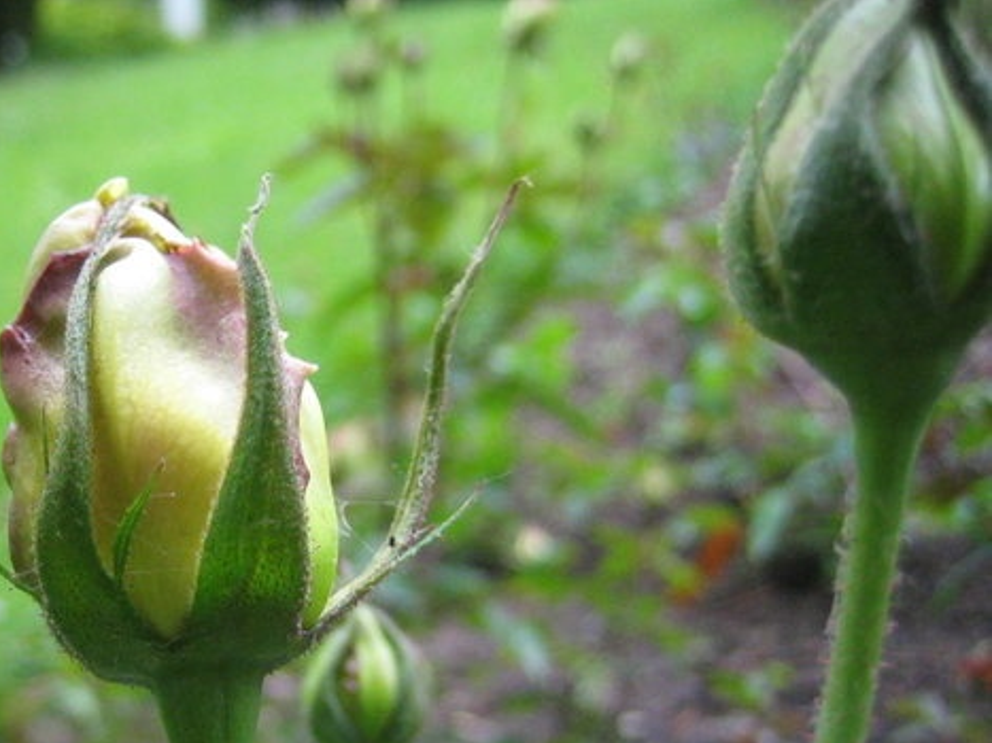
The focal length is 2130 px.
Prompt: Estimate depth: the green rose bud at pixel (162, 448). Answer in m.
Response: 0.179 m

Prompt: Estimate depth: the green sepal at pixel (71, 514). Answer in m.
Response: 0.177 m

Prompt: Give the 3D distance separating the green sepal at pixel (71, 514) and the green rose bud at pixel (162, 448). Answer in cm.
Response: 1.0 cm

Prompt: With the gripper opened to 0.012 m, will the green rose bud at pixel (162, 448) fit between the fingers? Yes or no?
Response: no

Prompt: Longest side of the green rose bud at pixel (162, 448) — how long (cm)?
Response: 4.1 cm

